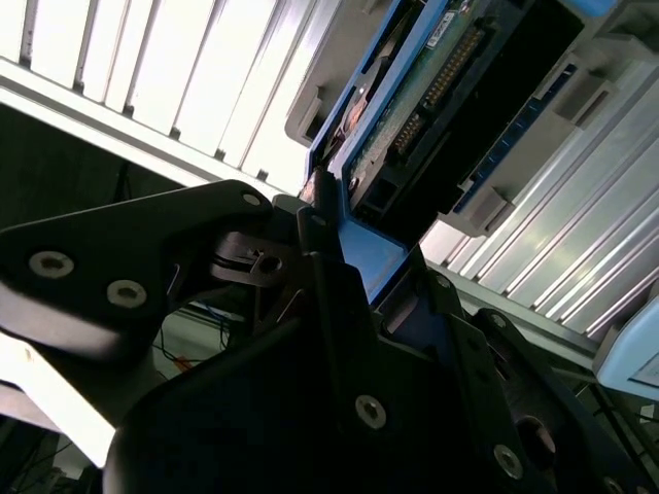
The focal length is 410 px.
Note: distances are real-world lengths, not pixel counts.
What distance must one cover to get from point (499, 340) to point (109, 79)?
0.338 m

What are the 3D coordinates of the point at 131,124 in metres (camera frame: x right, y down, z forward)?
(-0.163, -0.100, 0.335)

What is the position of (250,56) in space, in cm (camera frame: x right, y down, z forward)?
(-5.9, -14.4, 30.8)

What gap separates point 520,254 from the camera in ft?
1.315

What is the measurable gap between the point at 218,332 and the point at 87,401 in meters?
1.327

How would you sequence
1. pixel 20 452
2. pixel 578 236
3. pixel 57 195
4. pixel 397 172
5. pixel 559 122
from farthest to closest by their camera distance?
pixel 20 452
pixel 57 195
pixel 578 236
pixel 559 122
pixel 397 172

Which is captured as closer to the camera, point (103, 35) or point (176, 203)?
point (176, 203)

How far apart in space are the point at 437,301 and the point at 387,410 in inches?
2.01

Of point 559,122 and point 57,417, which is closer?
point 57,417

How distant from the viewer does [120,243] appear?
0.078 m

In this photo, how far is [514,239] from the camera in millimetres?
392

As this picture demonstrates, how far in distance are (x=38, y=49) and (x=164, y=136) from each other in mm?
105

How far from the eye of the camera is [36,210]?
1258 millimetres

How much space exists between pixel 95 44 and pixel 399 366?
340 millimetres

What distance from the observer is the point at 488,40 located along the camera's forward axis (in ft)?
0.356

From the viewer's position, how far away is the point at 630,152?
1.138 feet

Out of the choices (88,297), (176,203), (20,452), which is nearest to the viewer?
(88,297)

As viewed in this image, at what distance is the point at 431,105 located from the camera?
118mm

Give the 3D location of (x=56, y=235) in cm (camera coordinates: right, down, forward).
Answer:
(-4.9, -0.2, 7.3)

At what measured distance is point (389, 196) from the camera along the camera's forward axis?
131mm

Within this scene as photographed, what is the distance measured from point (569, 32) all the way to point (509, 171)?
0.259 m

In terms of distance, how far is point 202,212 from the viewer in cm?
9.6

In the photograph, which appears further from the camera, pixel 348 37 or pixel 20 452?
pixel 20 452
